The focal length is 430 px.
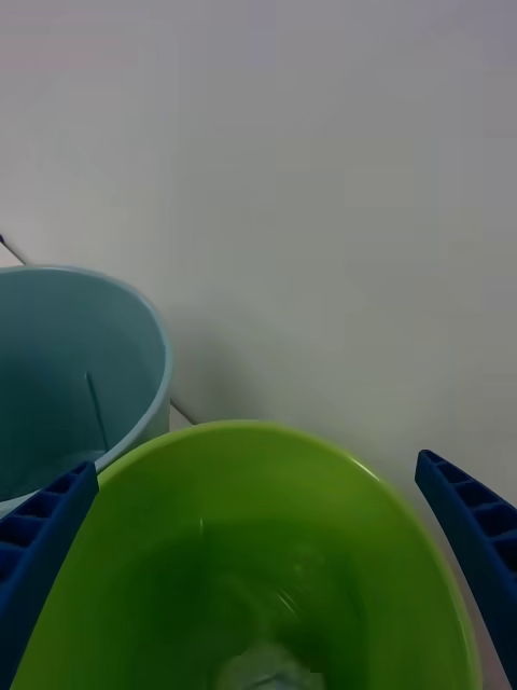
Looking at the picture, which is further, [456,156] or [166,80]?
[166,80]

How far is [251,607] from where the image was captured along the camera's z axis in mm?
316

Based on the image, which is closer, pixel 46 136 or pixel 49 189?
pixel 46 136

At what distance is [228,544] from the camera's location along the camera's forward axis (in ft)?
0.944

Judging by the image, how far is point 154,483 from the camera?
0.213 m

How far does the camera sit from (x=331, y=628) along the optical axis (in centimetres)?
27.3

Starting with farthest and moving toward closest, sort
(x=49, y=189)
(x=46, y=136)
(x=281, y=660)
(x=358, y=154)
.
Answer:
(x=49, y=189) > (x=46, y=136) > (x=281, y=660) > (x=358, y=154)

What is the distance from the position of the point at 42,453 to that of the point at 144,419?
0.242 meters

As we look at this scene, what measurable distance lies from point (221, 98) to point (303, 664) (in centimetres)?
38.2

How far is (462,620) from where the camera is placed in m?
0.175

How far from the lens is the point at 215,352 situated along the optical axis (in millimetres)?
395

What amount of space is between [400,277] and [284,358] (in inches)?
4.85

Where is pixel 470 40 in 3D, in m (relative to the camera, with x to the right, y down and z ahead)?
(0.084, -0.120, 0.164)

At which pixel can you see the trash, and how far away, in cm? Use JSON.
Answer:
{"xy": [264, 666], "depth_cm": 29.5}

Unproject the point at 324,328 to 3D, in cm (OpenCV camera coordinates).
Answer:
(4.8, -1.4, 28.9)

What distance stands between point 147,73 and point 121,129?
59 mm

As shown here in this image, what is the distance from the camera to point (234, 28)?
0.227 m

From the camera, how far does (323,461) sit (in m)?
0.218
